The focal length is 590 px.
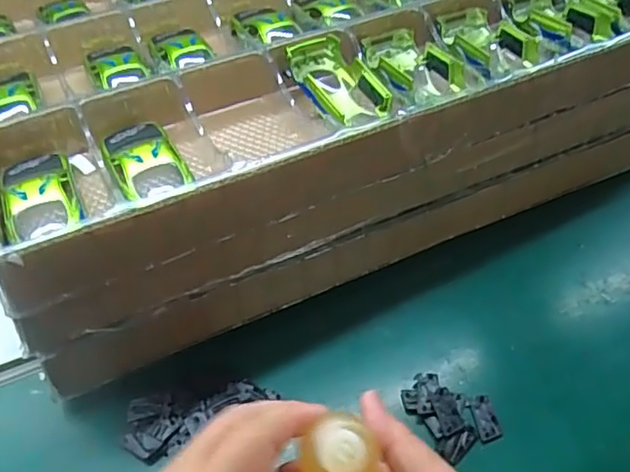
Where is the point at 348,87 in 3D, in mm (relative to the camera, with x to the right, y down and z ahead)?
(30, -131, 521)

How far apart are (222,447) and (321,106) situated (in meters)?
0.307

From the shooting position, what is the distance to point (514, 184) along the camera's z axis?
0.539 metres

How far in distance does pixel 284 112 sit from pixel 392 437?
31.1cm

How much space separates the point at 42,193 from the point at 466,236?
364mm

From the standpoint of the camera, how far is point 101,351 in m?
0.429

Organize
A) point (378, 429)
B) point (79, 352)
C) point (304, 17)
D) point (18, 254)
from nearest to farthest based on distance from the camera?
point (378, 429) < point (18, 254) < point (79, 352) < point (304, 17)

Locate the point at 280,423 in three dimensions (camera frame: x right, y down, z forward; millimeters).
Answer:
(-16, 88, 277)

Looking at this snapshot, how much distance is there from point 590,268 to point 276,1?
1.334 ft

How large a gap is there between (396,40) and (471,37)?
84 mm

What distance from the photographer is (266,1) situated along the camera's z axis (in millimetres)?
617

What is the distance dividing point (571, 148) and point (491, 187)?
9.1cm

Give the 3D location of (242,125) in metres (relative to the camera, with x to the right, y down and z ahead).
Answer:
(-0.063, -0.096, 0.514)

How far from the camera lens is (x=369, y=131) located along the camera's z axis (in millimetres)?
425

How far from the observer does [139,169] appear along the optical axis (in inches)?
16.46

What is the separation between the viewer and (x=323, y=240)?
47.2cm

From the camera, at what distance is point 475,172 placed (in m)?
0.509

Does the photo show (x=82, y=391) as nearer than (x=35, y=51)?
Yes

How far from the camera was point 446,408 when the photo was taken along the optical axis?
436 millimetres

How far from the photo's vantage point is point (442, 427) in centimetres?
42.7

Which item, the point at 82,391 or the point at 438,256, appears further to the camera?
the point at 438,256

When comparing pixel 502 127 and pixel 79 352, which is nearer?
pixel 79 352

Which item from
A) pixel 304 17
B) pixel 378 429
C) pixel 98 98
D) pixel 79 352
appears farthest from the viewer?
pixel 304 17
